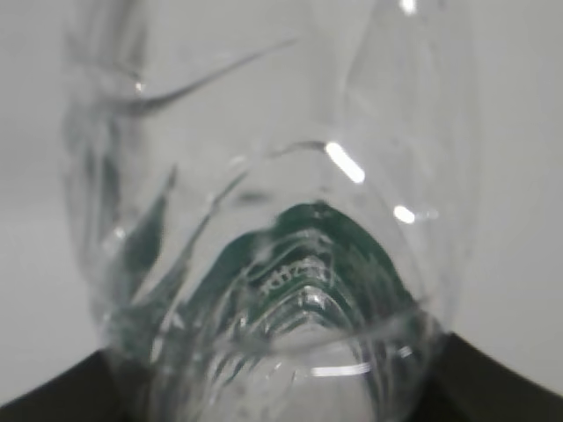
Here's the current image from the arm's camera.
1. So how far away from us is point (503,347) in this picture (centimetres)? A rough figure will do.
About 36 cm.
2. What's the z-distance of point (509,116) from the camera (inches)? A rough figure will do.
About 14 in.
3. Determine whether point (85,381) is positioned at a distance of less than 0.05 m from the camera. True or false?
False.
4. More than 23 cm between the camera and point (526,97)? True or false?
True.
